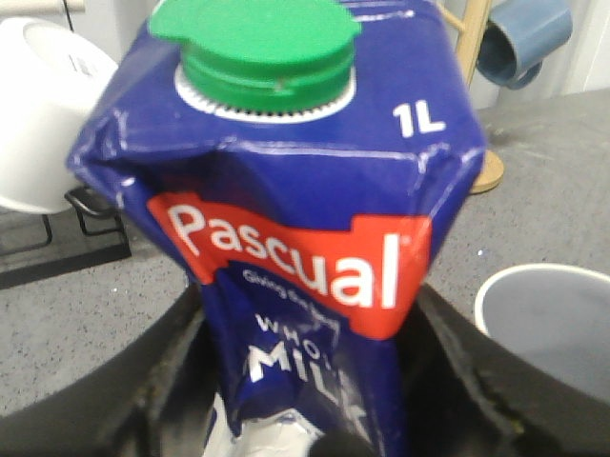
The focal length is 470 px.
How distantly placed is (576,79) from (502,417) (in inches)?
32.54

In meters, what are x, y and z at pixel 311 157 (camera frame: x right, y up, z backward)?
(0.001, 0.007, -0.067)

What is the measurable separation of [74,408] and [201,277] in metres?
0.03

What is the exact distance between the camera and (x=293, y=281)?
0.266 feet

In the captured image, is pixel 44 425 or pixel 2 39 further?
pixel 2 39

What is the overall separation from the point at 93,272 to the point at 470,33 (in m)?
0.37

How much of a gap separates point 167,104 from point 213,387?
6.8cm

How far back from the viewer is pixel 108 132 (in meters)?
0.07

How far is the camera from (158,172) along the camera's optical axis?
72mm

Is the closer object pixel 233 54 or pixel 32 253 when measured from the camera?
pixel 233 54

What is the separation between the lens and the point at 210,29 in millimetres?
71

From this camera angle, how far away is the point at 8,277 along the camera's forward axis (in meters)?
0.32

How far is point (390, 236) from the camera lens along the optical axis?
7.0cm

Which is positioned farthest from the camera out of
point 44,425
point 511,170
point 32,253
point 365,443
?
point 511,170

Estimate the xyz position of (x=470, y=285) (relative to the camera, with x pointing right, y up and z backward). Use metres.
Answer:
(0.118, -0.056, -0.338)

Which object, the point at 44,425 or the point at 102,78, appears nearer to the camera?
the point at 44,425

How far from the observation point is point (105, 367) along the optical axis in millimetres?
79

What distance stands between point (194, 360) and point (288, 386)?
25 mm

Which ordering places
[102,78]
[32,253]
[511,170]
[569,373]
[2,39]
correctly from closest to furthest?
1. [569,373]
2. [2,39]
3. [102,78]
4. [32,253]
5. [511,170]

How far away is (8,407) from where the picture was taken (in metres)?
0.24

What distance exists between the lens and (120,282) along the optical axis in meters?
0.33

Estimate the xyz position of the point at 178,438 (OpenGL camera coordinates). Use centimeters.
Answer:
(-2.4, -4.3, -8.8)

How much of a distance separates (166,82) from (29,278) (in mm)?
312
